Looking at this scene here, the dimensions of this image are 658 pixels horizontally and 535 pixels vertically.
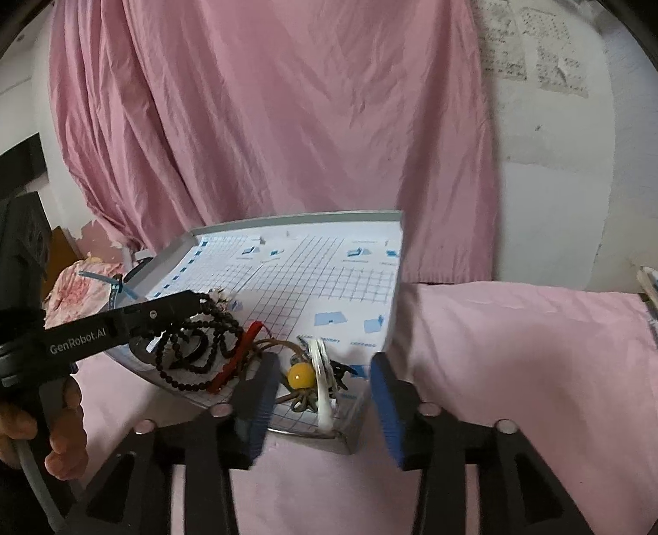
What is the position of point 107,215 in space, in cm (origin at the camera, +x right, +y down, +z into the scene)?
(-105.0, -27.8, 93.0)

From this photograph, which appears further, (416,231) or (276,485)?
(416,231)

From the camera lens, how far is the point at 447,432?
0.06 metres

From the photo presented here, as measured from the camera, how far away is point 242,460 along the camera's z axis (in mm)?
59

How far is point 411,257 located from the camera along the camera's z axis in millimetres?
790

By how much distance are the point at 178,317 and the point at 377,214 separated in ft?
0.76

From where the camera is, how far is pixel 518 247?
69.8cm

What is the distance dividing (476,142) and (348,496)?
0.70 metres

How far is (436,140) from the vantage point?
57.0cm

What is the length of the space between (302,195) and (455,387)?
72.5cm

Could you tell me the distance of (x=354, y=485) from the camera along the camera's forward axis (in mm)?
105

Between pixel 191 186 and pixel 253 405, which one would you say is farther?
pixel 191 186

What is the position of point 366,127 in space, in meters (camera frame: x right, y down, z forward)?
(0.091, -0.346, 0.588)

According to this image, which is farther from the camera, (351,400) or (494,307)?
(494,307)

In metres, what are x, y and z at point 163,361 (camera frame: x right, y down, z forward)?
(-0.150, 0.082, 0.196)

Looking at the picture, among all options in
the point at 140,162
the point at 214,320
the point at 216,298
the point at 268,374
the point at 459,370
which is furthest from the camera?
the point at 140,162

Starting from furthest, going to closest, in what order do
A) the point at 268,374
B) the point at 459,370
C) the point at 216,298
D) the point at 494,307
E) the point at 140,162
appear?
the point at 140,162 > the point at 216,298 > the point at 494,307 > the point at 459,370 > the point at 268,374

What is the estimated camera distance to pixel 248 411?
7.3 centimetres

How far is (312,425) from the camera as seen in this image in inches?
5.47

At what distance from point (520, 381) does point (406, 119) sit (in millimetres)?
600

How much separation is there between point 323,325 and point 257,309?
0.07 metres

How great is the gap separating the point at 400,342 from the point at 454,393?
0.181ft

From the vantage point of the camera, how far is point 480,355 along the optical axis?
0.15 meters
